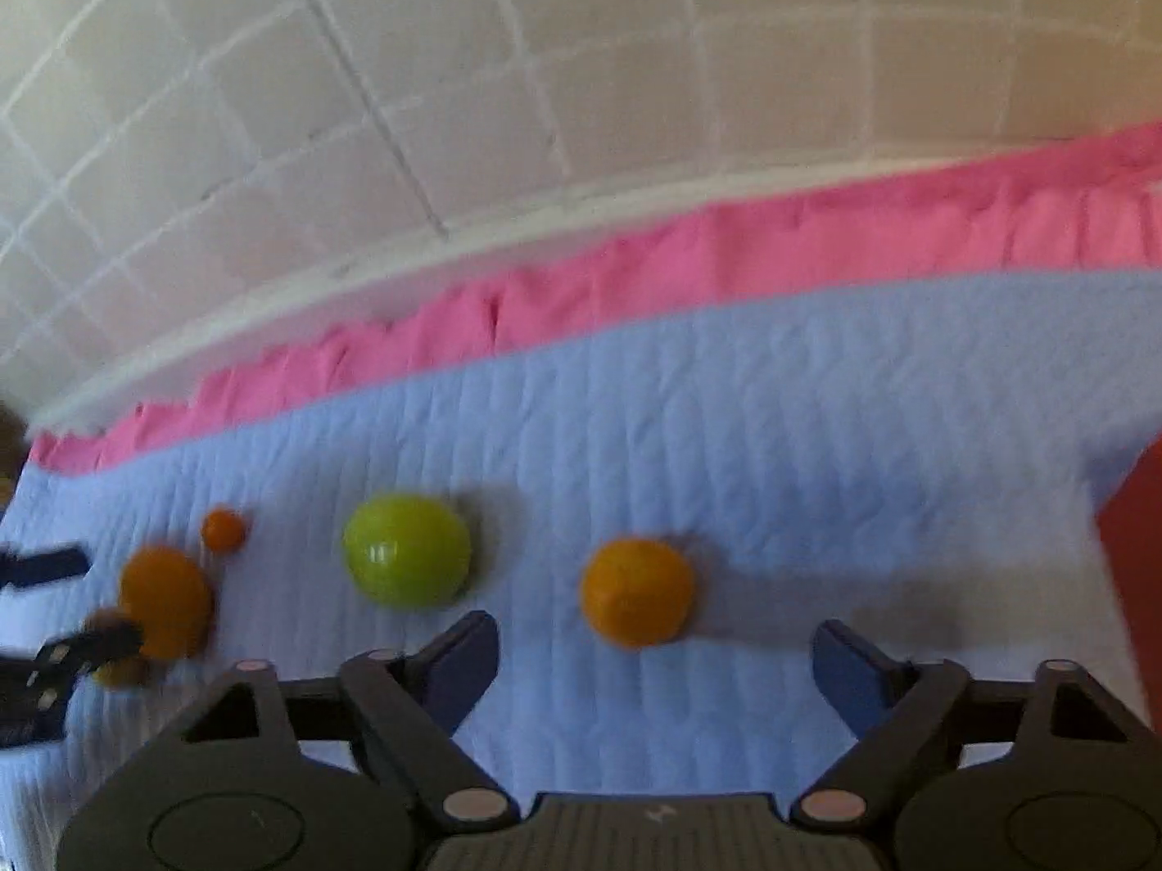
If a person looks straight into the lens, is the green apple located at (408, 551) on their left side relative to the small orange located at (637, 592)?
no
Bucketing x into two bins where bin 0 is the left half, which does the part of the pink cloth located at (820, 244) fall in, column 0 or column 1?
column 1
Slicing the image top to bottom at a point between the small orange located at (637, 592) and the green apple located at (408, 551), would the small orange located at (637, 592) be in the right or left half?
right
